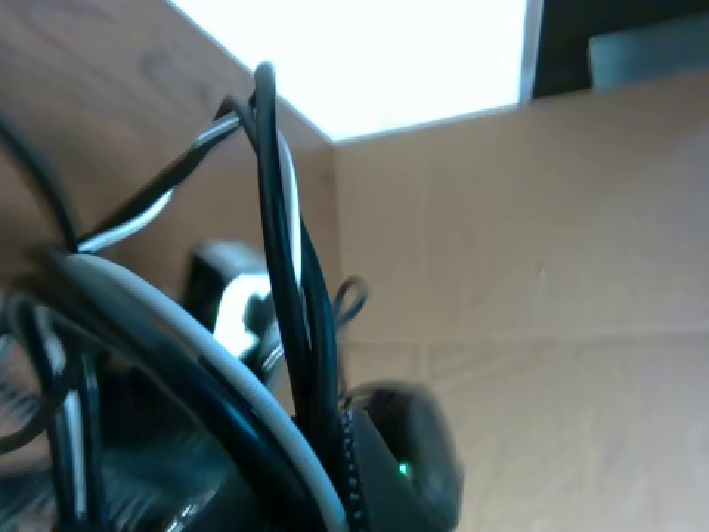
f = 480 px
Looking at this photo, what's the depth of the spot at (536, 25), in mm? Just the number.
641
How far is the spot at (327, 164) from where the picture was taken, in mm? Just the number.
931
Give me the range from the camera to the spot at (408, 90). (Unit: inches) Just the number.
30.5
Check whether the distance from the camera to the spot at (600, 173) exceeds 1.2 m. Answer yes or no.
No
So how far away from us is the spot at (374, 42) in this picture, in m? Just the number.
0.618
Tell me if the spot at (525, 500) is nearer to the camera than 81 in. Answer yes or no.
Yes
